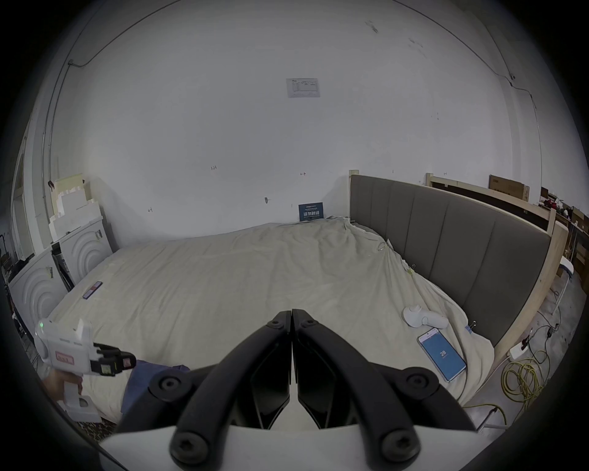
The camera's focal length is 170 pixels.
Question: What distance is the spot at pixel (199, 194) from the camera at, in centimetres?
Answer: 112

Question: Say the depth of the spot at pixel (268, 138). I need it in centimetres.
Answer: 105

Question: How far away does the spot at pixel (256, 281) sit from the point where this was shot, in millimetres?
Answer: 616

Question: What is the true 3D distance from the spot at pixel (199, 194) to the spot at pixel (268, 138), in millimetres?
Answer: 629

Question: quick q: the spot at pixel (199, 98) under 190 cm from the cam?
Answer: yes

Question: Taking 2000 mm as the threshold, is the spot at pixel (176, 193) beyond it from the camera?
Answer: no

